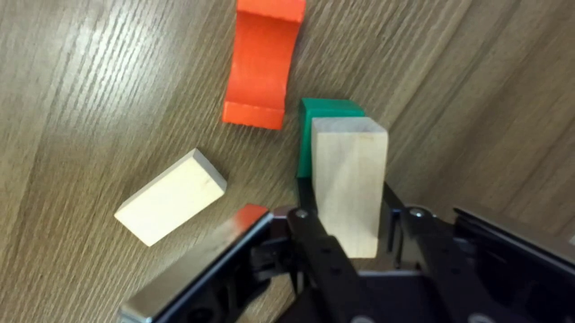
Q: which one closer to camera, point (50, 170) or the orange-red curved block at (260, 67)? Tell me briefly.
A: The orange-red curved block at (260, 67) is the nearer one.
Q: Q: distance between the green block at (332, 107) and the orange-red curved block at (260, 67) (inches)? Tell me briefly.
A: Close to 1.7 inches.
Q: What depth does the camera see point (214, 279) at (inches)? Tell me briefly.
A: Estimated at 3.8 inches.
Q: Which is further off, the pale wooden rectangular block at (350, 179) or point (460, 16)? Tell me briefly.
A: Point (460, 16) is farther.
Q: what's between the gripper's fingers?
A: a pale wooden rectangular block is between the gripper's fingers.
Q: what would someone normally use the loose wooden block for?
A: building or stacking
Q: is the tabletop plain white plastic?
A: no, the surface is brownish with a wood grain pattern.
